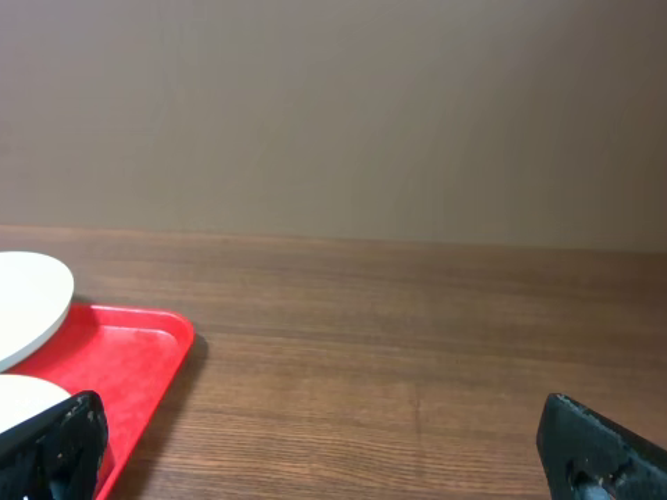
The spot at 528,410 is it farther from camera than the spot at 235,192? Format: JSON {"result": false}
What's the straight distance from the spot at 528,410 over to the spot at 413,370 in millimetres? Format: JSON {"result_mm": 93}
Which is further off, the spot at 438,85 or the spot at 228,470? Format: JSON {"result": "spot at 438,85"}
